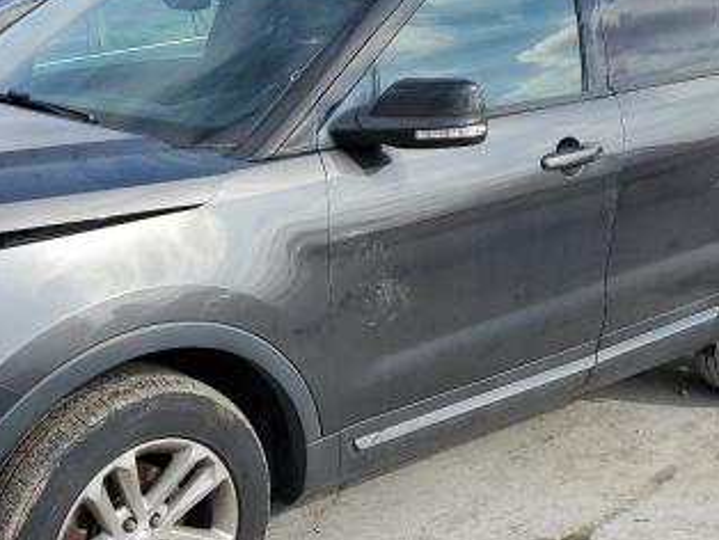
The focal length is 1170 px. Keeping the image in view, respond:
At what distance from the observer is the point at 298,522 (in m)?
3.70

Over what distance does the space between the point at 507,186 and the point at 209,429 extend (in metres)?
1.17

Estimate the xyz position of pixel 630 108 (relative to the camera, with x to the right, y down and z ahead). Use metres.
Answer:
(0.84, -0.50, 3.78)

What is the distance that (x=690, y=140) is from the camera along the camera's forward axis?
396 cm

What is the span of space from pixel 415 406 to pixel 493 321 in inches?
13.8

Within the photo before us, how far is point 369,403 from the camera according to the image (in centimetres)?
313

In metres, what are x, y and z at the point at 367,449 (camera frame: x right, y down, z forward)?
(0.02, 0.49, 3.19)

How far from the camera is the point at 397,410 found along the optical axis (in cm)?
322

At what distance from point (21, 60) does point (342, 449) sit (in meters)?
1.60

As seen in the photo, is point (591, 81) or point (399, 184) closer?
point (399, 184)

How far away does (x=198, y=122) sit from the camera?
2.98 metres

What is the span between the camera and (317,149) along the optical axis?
2942 millimetres

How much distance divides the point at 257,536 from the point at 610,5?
2.02 metres

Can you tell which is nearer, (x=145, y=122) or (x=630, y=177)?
(x=145, y=122)

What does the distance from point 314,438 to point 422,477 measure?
1.14 metres

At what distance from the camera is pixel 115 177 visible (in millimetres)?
2565

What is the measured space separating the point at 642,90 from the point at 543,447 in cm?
136

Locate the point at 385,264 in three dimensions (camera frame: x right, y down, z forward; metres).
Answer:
(0.07, -0.01, 3.06)

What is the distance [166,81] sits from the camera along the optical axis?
3195 millimetres

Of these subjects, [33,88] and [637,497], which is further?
[637,497]

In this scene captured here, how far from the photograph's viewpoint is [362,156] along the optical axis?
3013mm
